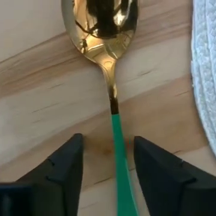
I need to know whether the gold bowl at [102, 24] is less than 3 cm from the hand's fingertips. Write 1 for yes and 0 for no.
0
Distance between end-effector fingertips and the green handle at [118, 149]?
0.3 in
